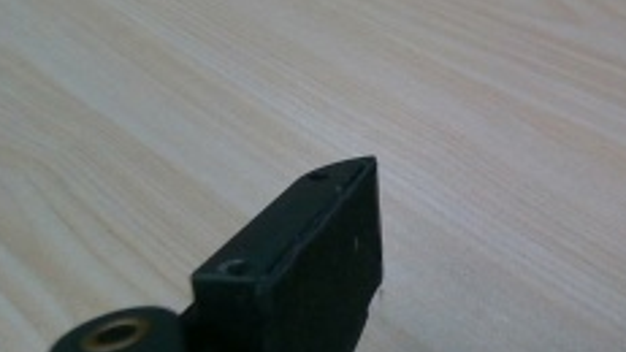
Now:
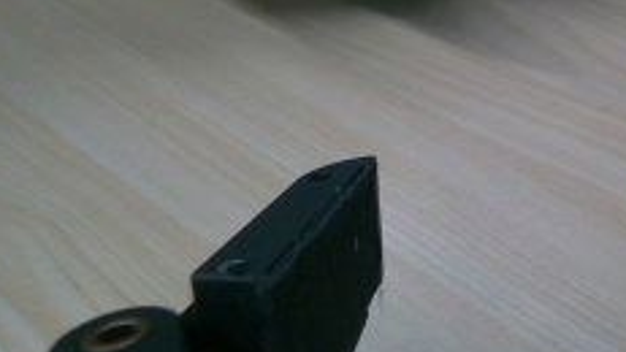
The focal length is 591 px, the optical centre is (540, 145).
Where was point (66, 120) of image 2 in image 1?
[55, 63]
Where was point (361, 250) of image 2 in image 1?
on the gripper
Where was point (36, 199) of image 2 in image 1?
[26, 141]
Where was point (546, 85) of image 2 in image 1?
[549, 35]
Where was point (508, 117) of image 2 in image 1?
[511, 66]
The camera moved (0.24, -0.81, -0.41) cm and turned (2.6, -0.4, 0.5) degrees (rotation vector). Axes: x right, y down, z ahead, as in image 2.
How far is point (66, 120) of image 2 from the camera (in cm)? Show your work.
Match in image 1: (55, 63)
Lens distortion: too large to triangulate
Depth by eye ≈ 19.8 cm
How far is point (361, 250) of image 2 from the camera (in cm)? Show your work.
Match in image 1: it moves with the camera, so can't triangulate
Depth by eye ≈ 9.1 cm
